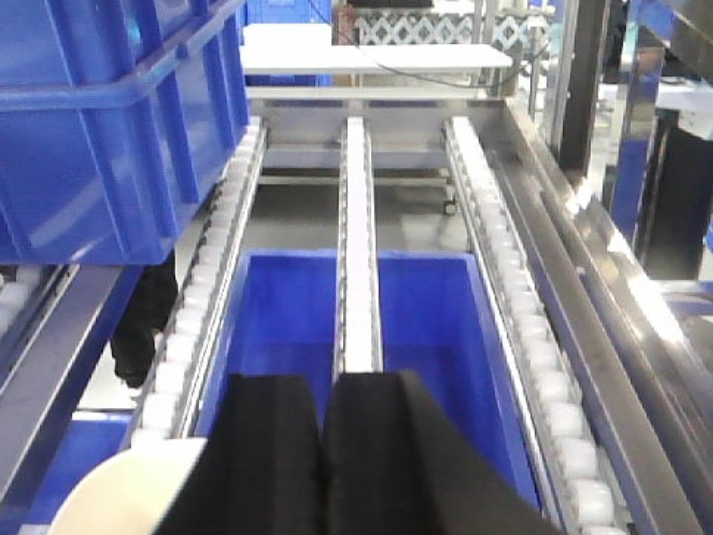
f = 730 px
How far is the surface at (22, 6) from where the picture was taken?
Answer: around 52cm
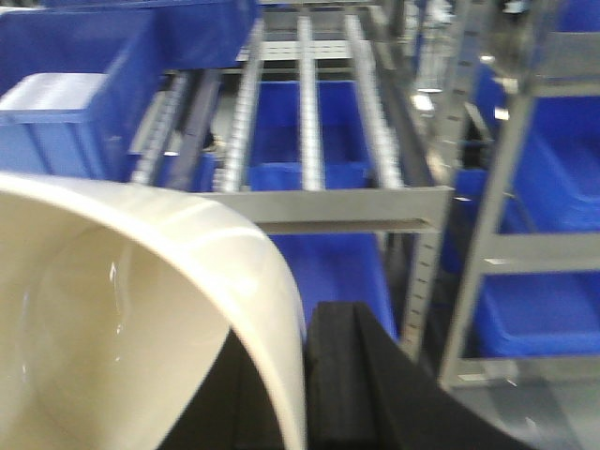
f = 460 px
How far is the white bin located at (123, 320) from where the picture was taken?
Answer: around 16cm
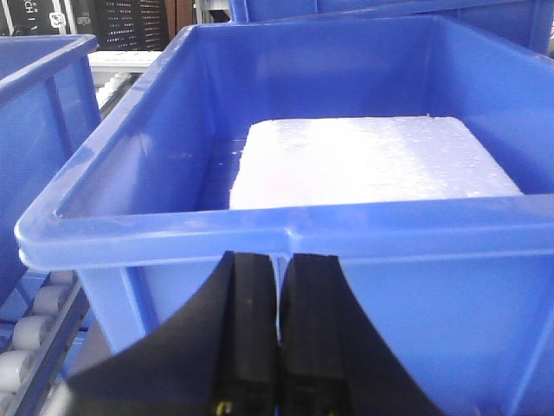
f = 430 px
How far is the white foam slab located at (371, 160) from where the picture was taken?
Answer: around 41cm
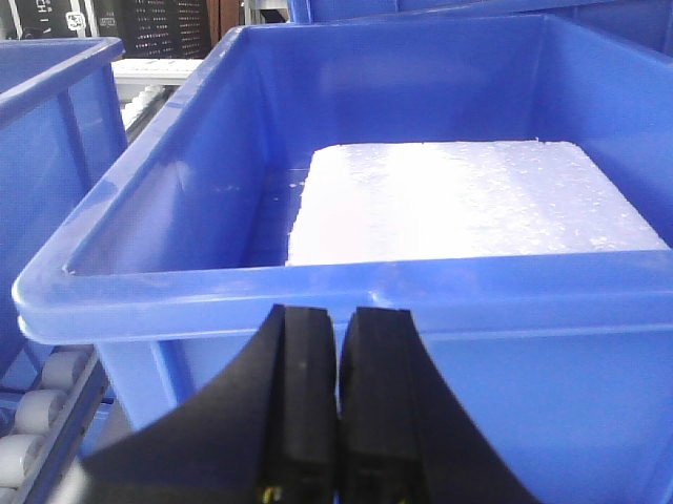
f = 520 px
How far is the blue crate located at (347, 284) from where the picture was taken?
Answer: around 16cm
